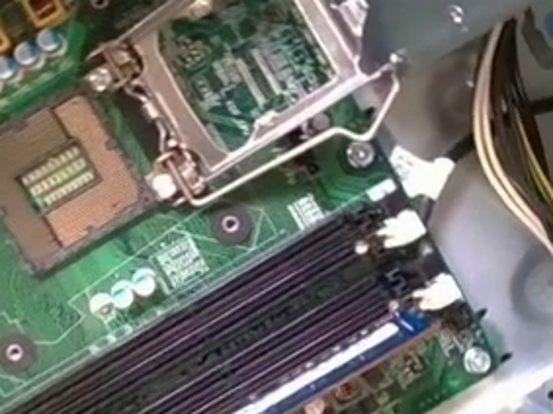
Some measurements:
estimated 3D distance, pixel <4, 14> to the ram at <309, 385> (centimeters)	13.7
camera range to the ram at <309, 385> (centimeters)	21.4
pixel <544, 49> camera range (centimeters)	25.2
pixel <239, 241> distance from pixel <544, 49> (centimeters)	11.1
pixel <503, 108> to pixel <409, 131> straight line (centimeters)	2.8
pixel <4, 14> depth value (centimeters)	22.1
